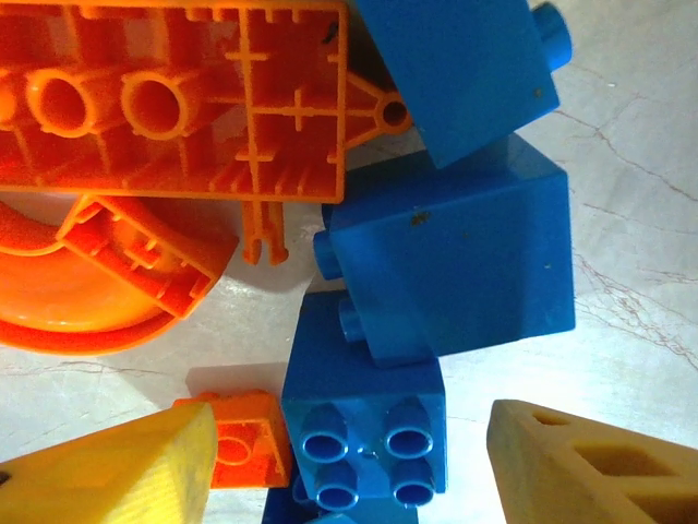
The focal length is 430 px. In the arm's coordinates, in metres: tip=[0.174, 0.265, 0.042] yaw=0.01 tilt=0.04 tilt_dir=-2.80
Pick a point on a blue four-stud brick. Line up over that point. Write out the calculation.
Blue four-stud brick: pixel (365, 436)
Where the gripper would land: (350, 425)
Offset right in the picture ≈ 0.003 m
Offset up in the picture ≈ 0.005 m (as if seen from straight overhead; perspective puts the point's pixel below the landing spot)
Picture right, in the arm's axes = (cos(yaw), sin(yaw)) = (cos(0.01), sin(0.01)) = (1.000, 0.010)
Picture up, in the arm's axes = (-sin(yaw), cos(yaw)) = (-0.010, 1.000)
Move = offset right * picture right + offset up * picture up = 0.003 * (1.000, 0.010) + 0.005 * (-0.010, 1.000) = (0.003, 0.005) m
New position = tip + move = (0.174, 0.265) + (0.003, 0.005) = (0.177, 0.270) m
Length of the move = sqrt(0.003^2 + 0.005^2) = 0.006 m
Lined up before moving (within 0.02 m)? 0.006 < 0.02, so yes
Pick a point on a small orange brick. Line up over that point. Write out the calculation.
Small orange brick: pixel (250, 436)
Where the gripper would land: (350, 425)
Offset right in the picture ≈ -0.031 m
Offset up in the picture ≈ -0.031 m
Picture right, in the arm's axes = (cos(yaw), sin(yaw)) = (cos(0.01), sin(0.01)) = (1.000, 0.010)
Picture up, in the arm's axes = (-sin(yaw), cos(yaw)) = (-0.010, 1.000)
Move = offset right * picture right + offset up * picture up = -0.031 * (1.000, 0.010) + (-0.031) * (-0.010, 1.000) = (-0.031, -0.031) m
New position = tip + move = (0.174, 0.265) + (-0.031, -0.031) = (0.143, 0.234) m
Length of the move = sqrt((-0.031)^2 + (-0.031)^2) = 0.044 m
Lined up before moving (within 0.02 m)? 0.044 >= 0.02, so no
